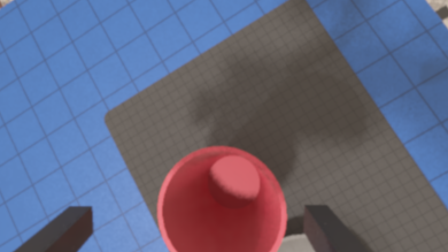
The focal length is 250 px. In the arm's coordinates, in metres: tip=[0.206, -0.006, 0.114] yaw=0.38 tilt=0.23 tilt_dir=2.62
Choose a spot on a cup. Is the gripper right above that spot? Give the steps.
Cup: pixel (222, 213)
Going straight down, the gripper lands at: (230, 171)
Gap right in the image ≈ -0.006 m
Gap up in the image ≈ -0.037 m
Image right, in the arm's axes = (cos(yaw), sin(yaw)) = (cos(0.38), sin(0.38)) = (0.929, 0.371)
Image up, in the arm's axes = (-sin(yaw), cos(yaw)) = (-0.371, 0.929)
Move = gap right × image right + gap up × image up = -0.006 × (0.929, 0.371) + (-0.037) × (-0.371, 0.929) = (0.008, -0.037) m
Target = tip + move = (0.206, -0.006) + (0.008, -0.037) = (0.214, -0.043) m
Length of the move = √(0.008² + (-0.037)²) = 0.038 m
Lined up (within 0.02 m)? 0.038 ≥ 0.02, so no
